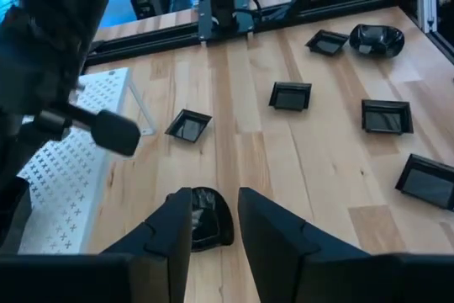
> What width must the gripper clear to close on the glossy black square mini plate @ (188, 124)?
6.0 cm.
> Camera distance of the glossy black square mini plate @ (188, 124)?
48.8 cm.
